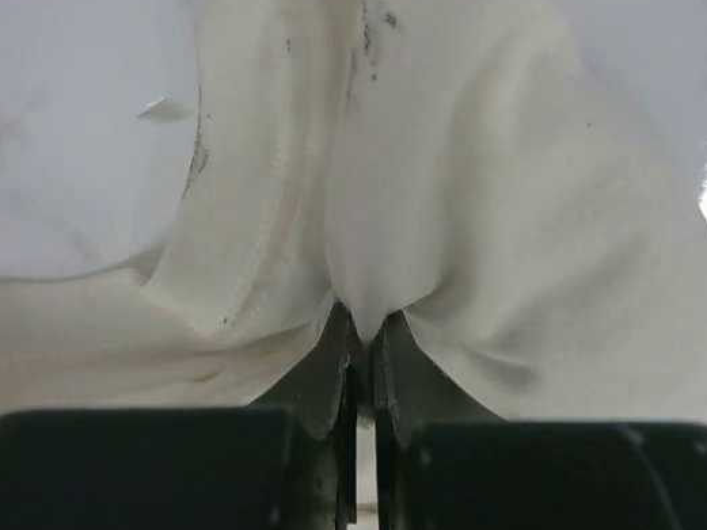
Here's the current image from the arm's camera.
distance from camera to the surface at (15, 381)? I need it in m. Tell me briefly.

From where the picture was taken, the surface at (15, 381) is about 0.162 m away.

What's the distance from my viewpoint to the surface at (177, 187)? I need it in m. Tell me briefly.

The camera sees the surface at (177, 187) at a depth of 0.138 m.

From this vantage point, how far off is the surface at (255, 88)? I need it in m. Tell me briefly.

The camera is separated from the surface at (255, 88) by 0.125 m.

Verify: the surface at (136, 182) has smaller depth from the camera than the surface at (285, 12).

Nope

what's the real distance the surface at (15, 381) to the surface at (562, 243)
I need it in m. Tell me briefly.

The estimated distance from the surface at (562, 243) to the surface at (15, 381) is 0.161 m.

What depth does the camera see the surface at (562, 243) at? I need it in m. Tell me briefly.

The depth of the surface at (562, 243) is 0.132 m.

